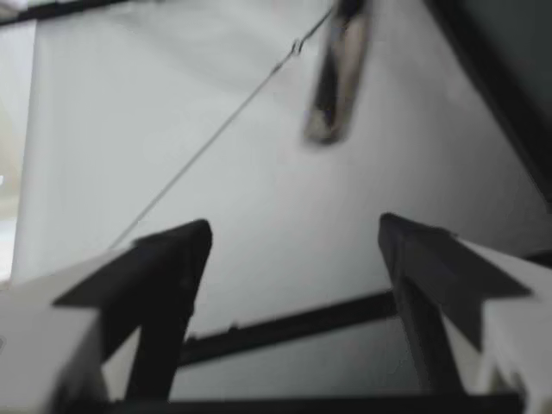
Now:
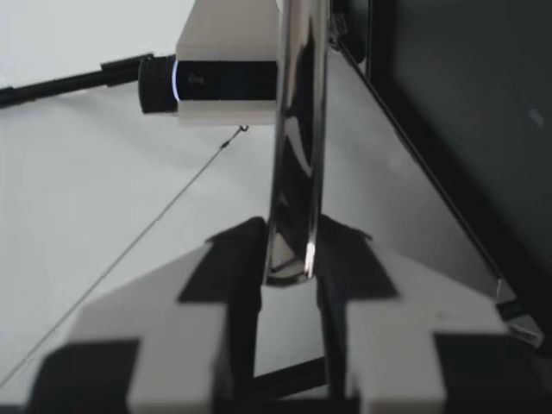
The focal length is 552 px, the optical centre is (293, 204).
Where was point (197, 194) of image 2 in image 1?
[247, 120]
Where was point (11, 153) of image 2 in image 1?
[60, 70]
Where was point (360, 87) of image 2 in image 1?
[422, 14]
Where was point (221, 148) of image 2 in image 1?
[273, 72]
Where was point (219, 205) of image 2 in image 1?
[270, 133]
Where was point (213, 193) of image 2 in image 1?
[264, 120]
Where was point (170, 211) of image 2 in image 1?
[220, 136]
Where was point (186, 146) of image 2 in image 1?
[237, 69]
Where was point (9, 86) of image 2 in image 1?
[54, 2]
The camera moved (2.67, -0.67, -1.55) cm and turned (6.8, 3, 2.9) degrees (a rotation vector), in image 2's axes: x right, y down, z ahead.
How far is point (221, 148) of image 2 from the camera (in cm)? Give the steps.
Same point in image 1: (273, 72)
Lens distortion: small
Without the rotation = (273, 72) rotated by (-6.8, -3, -2.9) degrees = (240, 141)
Parallax in x = 240 - 221 = 19 px
Pixels from centre = 240 - 293 = -53 px
Depth = (focal length * move right - pixels from centre * move ahead) / parallax = (552 * 2.67 - (-53) * (-1.55)) / 19 = (1473.84 - 82.15) / 19 = 1391.69 / 19 = 73.2 cm
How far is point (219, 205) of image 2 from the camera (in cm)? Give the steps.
Same point in image 1: (270, 133)
Lens distortion: small
Without the rotation = (270, 133) rotated by (-6.8, -3, -2.9) degrees = (239, 201)
Parallax in x = 239 - 219 = 20 px
Pixels from centre = 239 - 293 = -54 px
Depth = (focal length * move right - pixels from centre * move ahead) / parallax = (552 * 2.67 - (-54) * (-1.55)) / 20 = (1473.84 - 83.7) / 20 = 1390.14 / 20 = 69.5 cm
